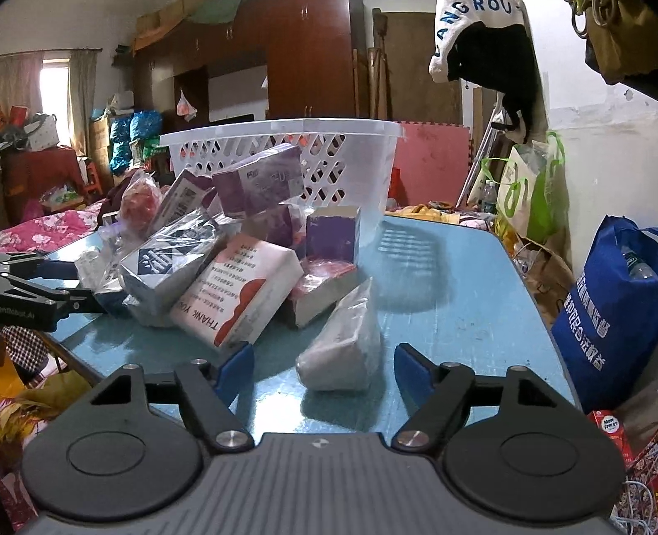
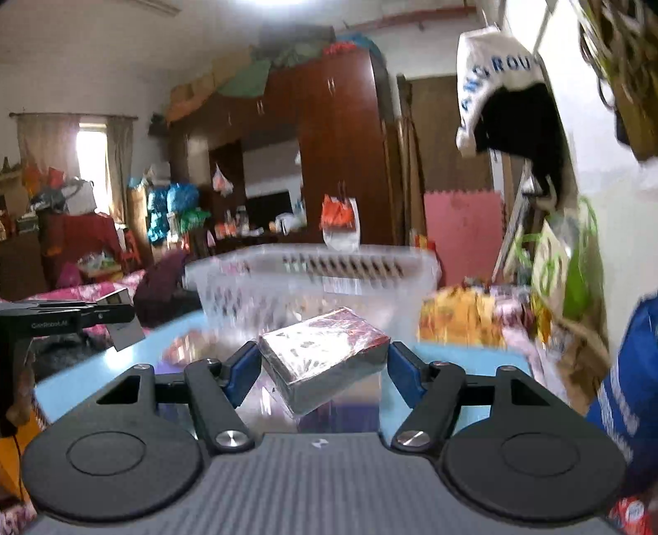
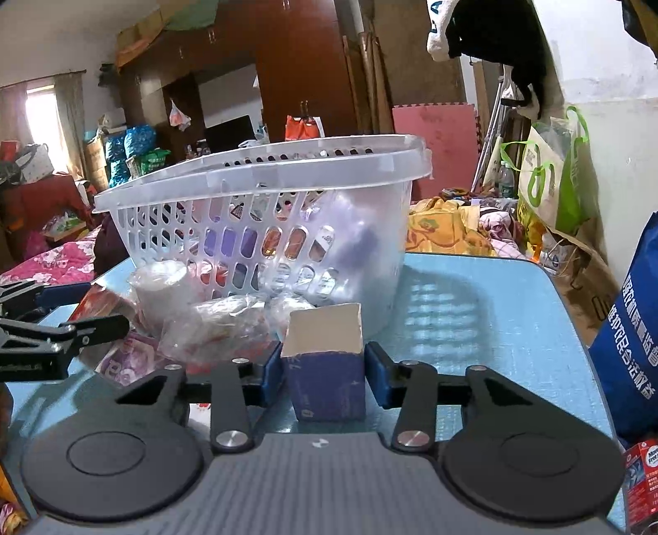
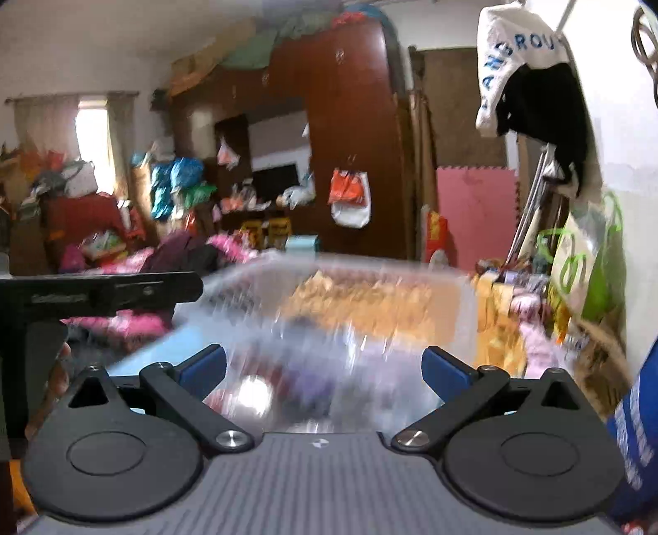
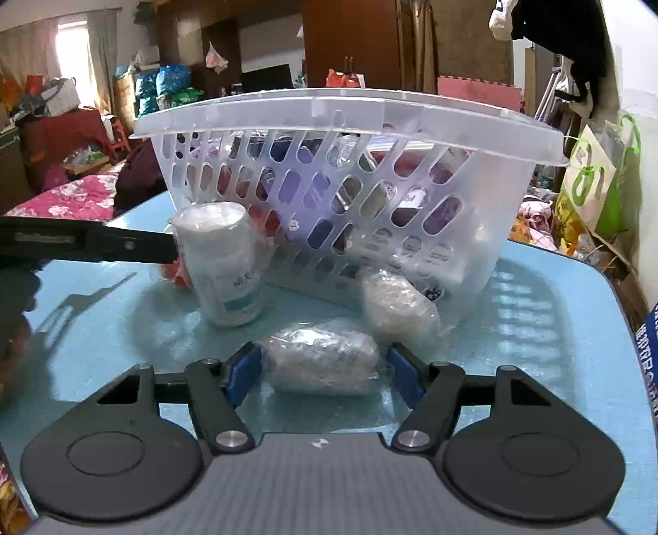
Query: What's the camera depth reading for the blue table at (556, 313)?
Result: Approximately 0.188 m
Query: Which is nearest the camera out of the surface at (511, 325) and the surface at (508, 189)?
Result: The surface at (508, 189)
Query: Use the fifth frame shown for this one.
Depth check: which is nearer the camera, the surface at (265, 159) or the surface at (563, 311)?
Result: The surface at (265, 159)
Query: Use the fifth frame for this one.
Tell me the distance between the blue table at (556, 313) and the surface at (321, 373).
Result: Approximately 0.190 m
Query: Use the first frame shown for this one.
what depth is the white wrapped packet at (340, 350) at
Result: Approximately 0.132 m
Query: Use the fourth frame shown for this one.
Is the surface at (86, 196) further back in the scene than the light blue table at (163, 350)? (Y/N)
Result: Y
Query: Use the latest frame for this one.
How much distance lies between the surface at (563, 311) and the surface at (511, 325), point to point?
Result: Approximately 0.059 m
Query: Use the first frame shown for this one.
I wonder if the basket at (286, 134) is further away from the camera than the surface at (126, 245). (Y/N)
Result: Y
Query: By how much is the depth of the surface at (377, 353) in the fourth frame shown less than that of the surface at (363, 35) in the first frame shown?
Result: 2.038 m
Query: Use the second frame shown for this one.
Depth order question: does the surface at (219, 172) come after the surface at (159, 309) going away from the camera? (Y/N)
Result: Y
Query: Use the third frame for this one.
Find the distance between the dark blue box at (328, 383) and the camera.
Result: Approximately 0.116 m
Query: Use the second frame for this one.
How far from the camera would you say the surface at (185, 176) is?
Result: Approximately 3.344 m
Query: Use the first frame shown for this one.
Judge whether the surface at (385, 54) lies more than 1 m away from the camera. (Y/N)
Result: Y
